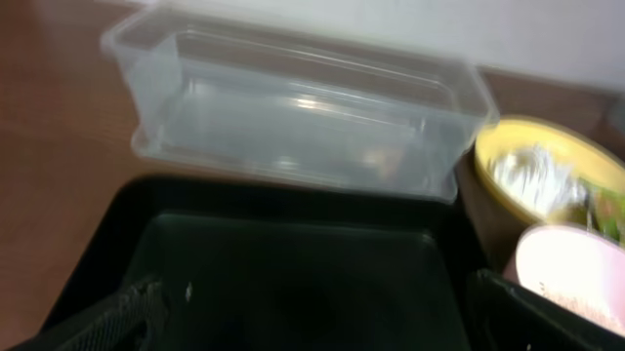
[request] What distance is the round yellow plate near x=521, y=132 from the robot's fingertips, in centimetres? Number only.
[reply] 41.6
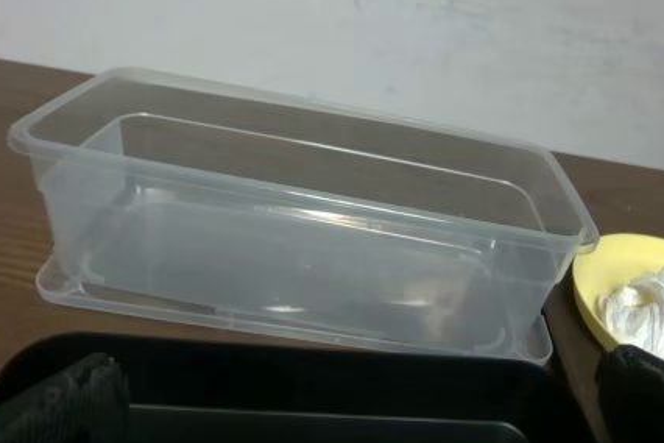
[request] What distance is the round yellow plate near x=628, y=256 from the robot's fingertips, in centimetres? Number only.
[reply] 40.4
